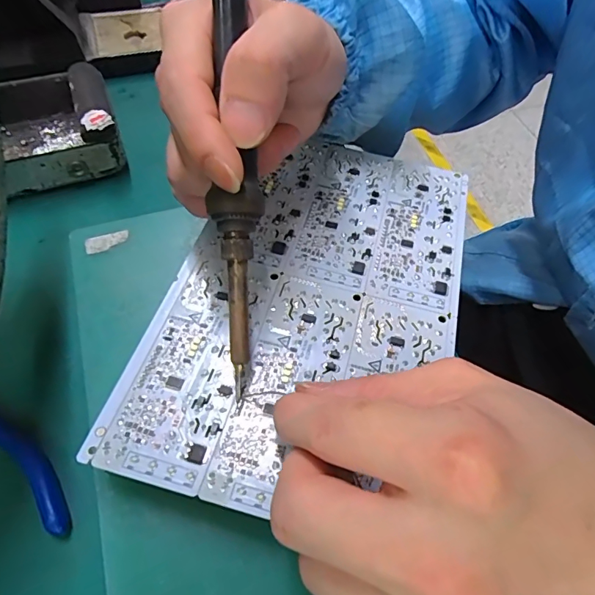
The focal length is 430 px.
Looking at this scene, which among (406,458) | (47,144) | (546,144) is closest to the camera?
(406,458)

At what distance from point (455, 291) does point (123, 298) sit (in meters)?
0.17

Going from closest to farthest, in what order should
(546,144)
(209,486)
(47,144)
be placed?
1. (209,486)
2. (47,144)
3. (546,144)

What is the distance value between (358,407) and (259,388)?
0.225 ft

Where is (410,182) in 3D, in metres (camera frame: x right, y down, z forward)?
(0.068, -0.069, 0.255)

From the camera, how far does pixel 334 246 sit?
0.743 ft

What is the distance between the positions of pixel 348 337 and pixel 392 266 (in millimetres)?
49

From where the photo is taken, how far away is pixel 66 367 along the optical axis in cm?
21.7

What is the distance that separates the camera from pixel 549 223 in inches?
12.26

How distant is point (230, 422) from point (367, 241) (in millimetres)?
116

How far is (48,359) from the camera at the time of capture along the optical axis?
0.22 metres

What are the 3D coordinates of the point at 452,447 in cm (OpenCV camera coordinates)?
(3.7, 3.5, 10.1)

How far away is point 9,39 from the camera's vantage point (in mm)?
376

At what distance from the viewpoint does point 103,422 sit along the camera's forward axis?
0.573ft

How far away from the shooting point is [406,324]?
0.20 metres

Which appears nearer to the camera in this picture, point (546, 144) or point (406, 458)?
point (406, 458)

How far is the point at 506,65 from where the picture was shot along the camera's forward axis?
307mm

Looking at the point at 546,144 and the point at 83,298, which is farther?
the point at 546,144

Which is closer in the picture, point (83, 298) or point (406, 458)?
point (406, 458)

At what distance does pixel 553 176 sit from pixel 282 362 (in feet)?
0.88

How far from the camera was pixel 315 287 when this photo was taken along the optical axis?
0.698 feet

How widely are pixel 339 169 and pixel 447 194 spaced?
0.218 feet

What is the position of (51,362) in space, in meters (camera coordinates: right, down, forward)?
(-0.119, 0.031, 0.217)
